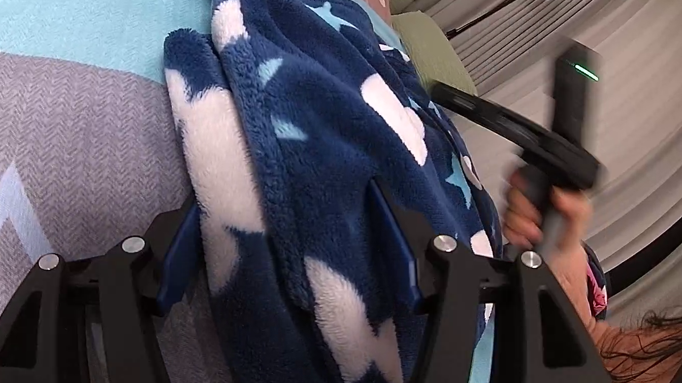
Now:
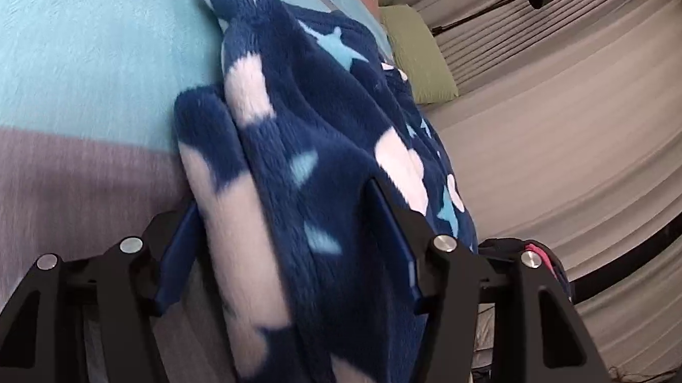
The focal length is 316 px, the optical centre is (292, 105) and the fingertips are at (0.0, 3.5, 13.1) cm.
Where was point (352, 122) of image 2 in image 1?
[334, 60]
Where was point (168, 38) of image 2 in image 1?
[168, 4]
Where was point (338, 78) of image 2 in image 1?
[320, 26]
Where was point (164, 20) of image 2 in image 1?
out of view
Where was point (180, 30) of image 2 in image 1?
out of view
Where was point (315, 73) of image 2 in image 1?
[289, 19]
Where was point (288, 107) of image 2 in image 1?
[264, 35]
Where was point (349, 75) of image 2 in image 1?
[336, 31]
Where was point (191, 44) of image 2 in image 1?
[189, 10]
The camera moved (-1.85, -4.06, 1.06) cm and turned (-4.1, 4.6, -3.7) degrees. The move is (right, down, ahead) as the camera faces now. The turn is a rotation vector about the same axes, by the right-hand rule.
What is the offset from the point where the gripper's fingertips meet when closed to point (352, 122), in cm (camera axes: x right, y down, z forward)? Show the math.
Same point in image 1: (334, 60)
Lens distortion: small
With the camera's turn undone = (334, 60) rotated by (4.1, -4.6, 3.7) degrees = (312, 39)
Parallax in y = 39 − 122 = -83 px
Pixels from centre = 39 − 105 = -66 px
Depth = (focal length × move down − pixels from centre × move ahead) ÷ parallax = (316 × (-4.06) − (-66) × 1.06) ÷ (-83) = (-1282.96 − (-69.96)) ÷ (-83) = -1213 ÷ (-83) = 14.6 cm
Right of the camera = (x − centre x) × depth ÷ focal length = (352 − 292) × 14.6 ÷ 316 = 2.8 cm
Down from the camera = (y − centre y) × depth ÷ focal length = (122 − 105) × 14.6 ÷ 316 = 0.8 cm
Offset = (right, down, depth) − fingertips = (2.8, 0.8, 14.6) − (0.0, 3.5, 13.1) = (2.8, -2.7, 1.5) cm
Between the fingers? no
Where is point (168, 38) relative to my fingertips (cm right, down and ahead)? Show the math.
Same point in image 1: (168, 4)
Lens distortion: too large to triangulate
Depth ≈ 13.9 cm
Right of the camera ≈ -5.9 cm
Down from the camera ≈ -3.2 cm
Offset = (right, down, depth) − fingertips = (-5.9, -3.2, 13.9) − (0.0, 3.5, 13.1) = (-5.9, -6.7, 0.8) cm
Between the fingers? no
